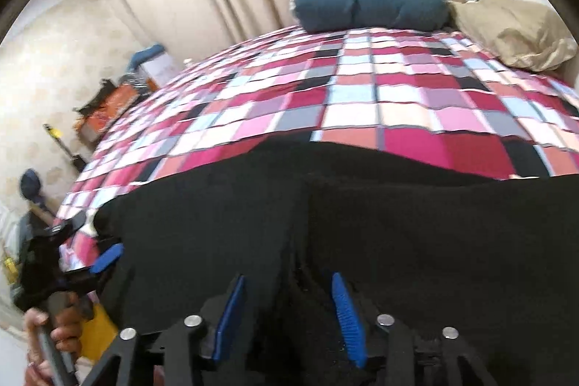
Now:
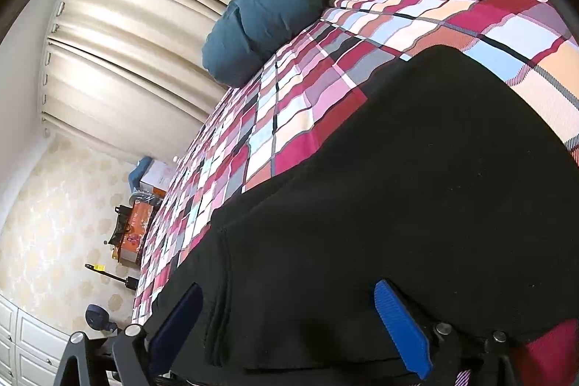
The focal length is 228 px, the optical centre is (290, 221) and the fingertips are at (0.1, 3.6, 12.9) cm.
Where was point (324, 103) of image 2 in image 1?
[453, 119]
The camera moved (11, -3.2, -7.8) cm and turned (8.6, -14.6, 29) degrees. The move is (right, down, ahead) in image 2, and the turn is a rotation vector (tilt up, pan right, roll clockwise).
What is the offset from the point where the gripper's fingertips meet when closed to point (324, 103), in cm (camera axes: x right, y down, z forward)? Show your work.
Same point in image 1: (453, 119)
Lens distortion: too large to triangulate
Depth ≈ 23.8 cm
Right of the camera ≈ 4.0 cm
Down from the camera ≈ -13.8 cm
From the fingertips = (right, down, depth) - fingertips = (4.0, -13.8, 23.8) - (0.1, 3.6, 12.9) = (3.9, -17.4, 10.9) cm
Is that point where the fingertips would close? no
